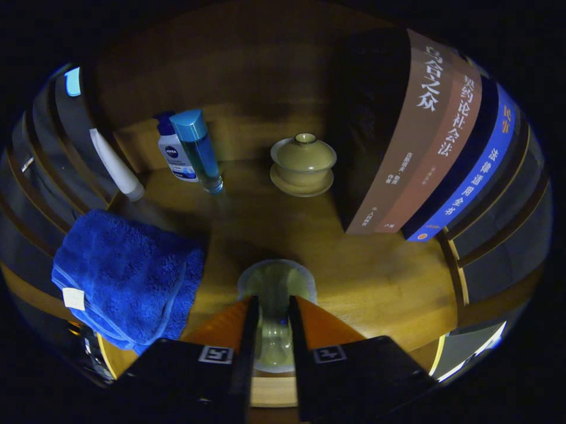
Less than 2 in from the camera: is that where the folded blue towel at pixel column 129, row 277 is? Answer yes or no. No.
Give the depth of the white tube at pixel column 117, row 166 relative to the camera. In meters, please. 0.194 m.
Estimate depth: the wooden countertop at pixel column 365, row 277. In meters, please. 0.187 m.
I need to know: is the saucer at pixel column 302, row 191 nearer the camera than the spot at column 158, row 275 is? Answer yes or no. No.
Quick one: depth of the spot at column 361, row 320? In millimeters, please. 156 mm.
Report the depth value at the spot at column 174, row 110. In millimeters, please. 204 mm.
